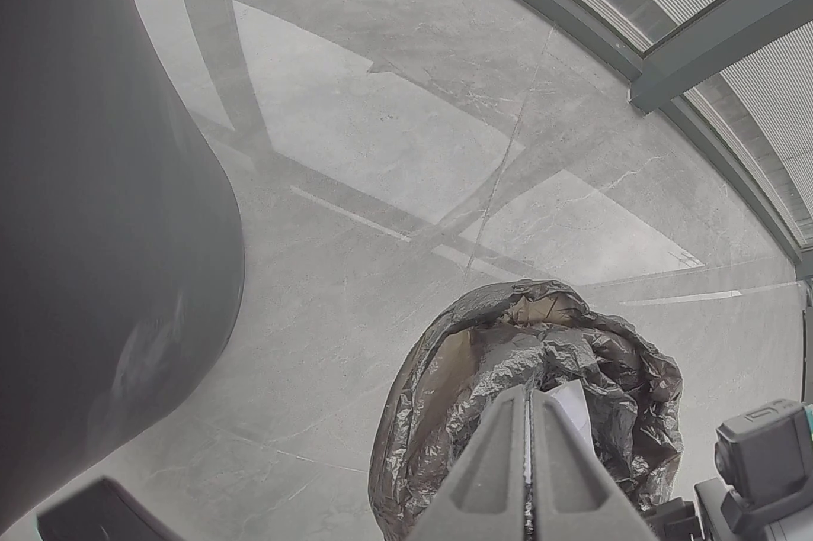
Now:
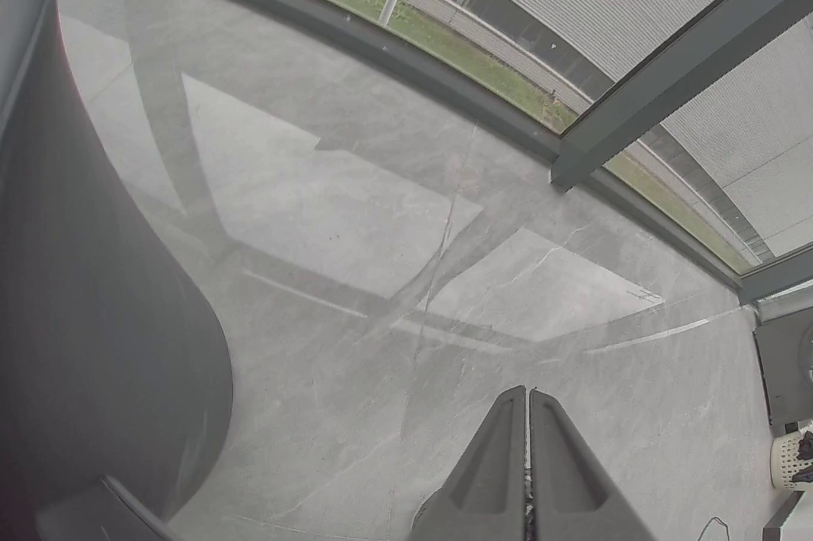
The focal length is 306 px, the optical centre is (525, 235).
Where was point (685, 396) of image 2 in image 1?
[737, 362]
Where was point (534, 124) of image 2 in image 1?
[616, 36]
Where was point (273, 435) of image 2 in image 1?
[287, 342]
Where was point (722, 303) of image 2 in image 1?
[781, 274]
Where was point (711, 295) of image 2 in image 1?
[773, 262]
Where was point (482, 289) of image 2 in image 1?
[551, 200]
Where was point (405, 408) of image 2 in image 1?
hidden
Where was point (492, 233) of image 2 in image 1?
[565, 141]
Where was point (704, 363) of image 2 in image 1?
[758, 330]
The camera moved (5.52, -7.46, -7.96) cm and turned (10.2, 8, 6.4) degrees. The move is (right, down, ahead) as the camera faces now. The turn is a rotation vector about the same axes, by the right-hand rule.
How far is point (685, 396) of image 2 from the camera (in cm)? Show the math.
Match in image 1: (737, 362)
Lens distortion: too large to triangulate
Estimated depth ≈ 86.6 cm
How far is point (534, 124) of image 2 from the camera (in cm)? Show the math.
Match in image 1: (616, 36)
Lens distortion: too large to triangulate
Estimated depth ≈ 90.0 cm
